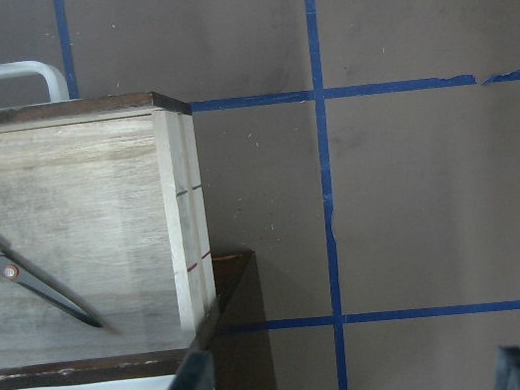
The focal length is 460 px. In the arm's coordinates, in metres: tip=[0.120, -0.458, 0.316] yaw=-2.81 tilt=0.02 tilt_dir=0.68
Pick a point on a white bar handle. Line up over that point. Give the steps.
White bar handle: at (53, 77)
Spot straight below the gripper: (336, 213)
Gap right in the image ~ -0.276 m
Gap up in the image ~ 0.144 m
Image right, in the arm's axes = (cos(yaw), sin(yaw)) = (cos(-2.81), sin(-2.81)) = (-0.946, -0.326)
Image up, in the arm's axes = (-sin(yaw), cos(yaw)) = (0.326, -0.946)
Move = gap right * image right + gap up * image up = -0.276 * (-0.946, -0.326) + 0.144 * (0.326, -0.946) = (0.308, -0.046) m
Target = tip + move = (0.120, -0.458) + (0.308, -0.046) = (0.428, -0.504) m
Length of the move = sqrt(0.308**2 + (-0.046)**2) = 0.311 m
Lined up already (within 0.02 m)? 0.311 >= 0.02, so no
